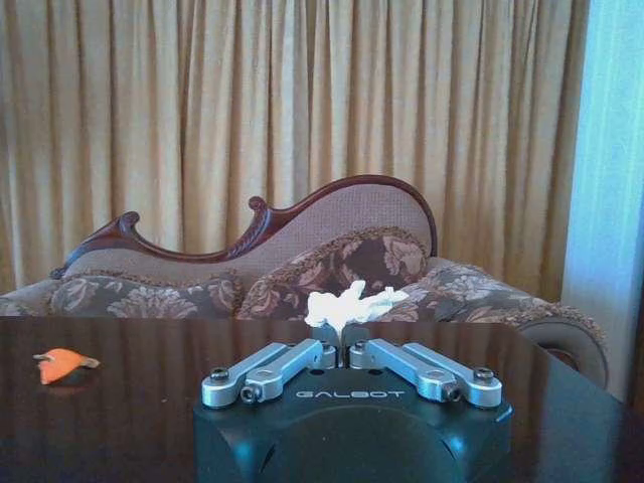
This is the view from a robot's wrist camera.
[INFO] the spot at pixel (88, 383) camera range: 39.0 cm
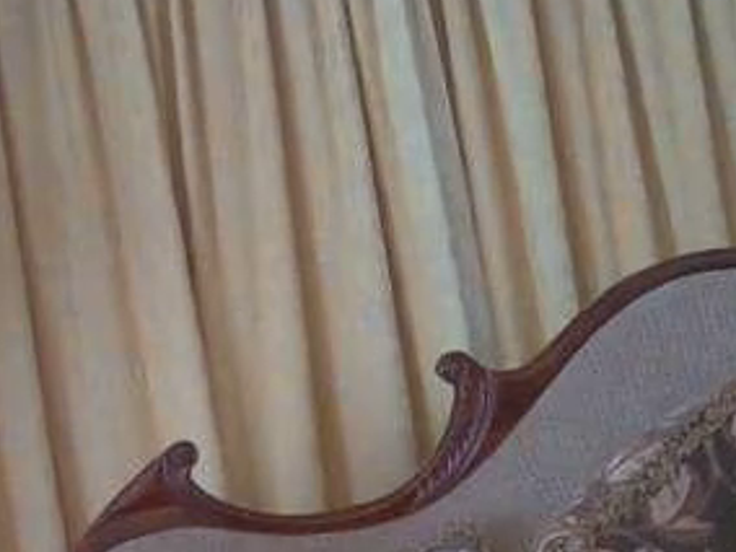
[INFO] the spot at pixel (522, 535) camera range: 186.3 cm
